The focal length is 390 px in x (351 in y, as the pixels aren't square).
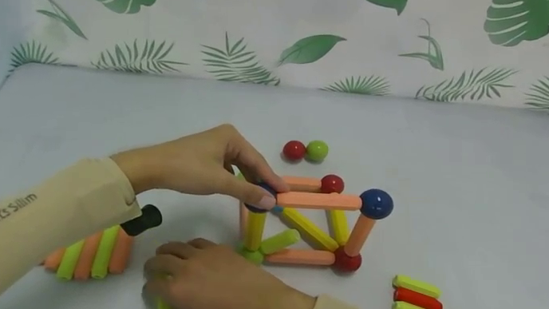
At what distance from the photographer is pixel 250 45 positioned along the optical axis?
63.2cm

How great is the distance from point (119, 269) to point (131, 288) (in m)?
0.028

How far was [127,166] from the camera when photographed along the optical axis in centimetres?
31.4

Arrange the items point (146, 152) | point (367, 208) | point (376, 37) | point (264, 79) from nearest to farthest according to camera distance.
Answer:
1. point (146, 152)
2. point (367, 208)
3. point (376, 37)
4. point (264, 79)

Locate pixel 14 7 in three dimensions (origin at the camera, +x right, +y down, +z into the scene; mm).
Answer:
(-398, -251, 555)

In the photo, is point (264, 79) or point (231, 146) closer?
point (231, 146)

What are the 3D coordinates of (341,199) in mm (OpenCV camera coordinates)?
(66, 50, 392)

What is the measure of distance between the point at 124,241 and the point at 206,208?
0.369 ft

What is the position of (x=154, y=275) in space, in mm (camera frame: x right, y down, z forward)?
(-133, 149, 420)

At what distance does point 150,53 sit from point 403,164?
0.465 metres

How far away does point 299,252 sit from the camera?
0.466m

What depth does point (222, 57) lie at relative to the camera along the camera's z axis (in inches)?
25.46

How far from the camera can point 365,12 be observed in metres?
0.566

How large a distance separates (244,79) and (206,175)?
0.413 meters

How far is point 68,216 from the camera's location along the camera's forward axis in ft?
0.927

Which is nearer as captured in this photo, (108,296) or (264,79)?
(108,296)

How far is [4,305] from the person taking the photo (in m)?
0.381

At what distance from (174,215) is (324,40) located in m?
0.378

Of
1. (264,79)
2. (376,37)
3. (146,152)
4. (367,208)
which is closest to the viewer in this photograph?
(146,152)

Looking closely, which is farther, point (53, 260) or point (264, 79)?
point (264, 79)

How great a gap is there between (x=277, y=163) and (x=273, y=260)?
0.179 m

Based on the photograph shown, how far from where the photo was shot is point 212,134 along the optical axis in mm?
350

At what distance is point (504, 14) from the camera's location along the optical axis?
23.22 inches
